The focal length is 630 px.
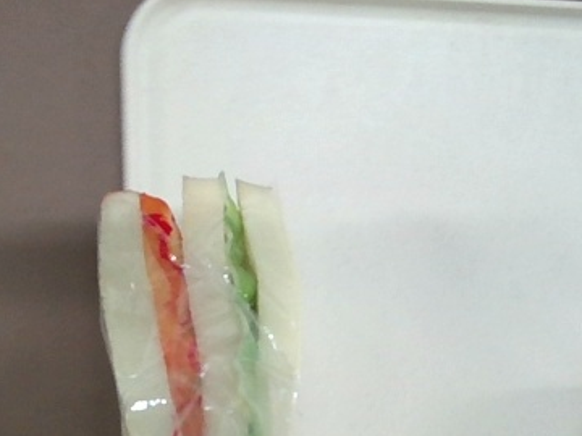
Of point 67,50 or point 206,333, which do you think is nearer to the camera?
point 206,333

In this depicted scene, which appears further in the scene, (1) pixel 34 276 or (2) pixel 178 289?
(1) pixel 34 276

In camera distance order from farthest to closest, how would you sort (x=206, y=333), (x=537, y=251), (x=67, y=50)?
(x=537, y=251)
(x=67, y=50)
(x=206, y=333)

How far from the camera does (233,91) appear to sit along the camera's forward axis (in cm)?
30.0

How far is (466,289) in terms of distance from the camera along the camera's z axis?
31.5 cm

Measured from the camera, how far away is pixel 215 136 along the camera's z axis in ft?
0.987

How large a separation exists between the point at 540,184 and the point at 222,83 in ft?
0.537

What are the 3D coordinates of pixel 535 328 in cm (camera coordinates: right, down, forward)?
(12.8, 5.8, 31.9)

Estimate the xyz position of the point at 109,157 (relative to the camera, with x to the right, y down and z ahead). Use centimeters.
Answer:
(-8.5, -2.7, 30.0)

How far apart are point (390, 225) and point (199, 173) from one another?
0.096 metres

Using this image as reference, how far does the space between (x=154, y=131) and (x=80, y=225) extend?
0.187 ft

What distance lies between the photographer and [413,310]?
1.029ft

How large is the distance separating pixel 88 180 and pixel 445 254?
0.177 metres

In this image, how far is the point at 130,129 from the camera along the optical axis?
298mm

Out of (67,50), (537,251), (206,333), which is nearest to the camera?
(206,333)

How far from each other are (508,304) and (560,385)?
0.055 metres

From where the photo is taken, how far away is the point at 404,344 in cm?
31.5

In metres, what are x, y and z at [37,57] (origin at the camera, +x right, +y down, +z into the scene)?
(-0.114, -0.072, 0.295)

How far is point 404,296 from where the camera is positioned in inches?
12.32

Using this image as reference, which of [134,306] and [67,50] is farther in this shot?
[67,50]

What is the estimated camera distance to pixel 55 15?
295mm

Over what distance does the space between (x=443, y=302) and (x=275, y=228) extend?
0.550 feet

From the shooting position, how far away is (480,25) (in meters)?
0.307
